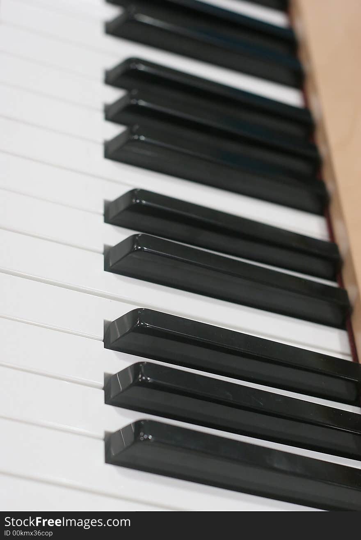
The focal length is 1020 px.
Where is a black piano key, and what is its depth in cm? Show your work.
Pixel: (227, 279)
Endpoints: (106, 251), (348, 309)
Size in the image = sqrt((348 - 106)^2 + (309 - 251)^2) = 249 px
Real size: about 9.0 cm
Distance from the camera = focal length * real size / size in the image = 1020 * 9.0 / 249 = 36.9 cm
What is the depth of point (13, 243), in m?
0.351
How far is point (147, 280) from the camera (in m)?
0.361
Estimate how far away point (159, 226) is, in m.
0.375
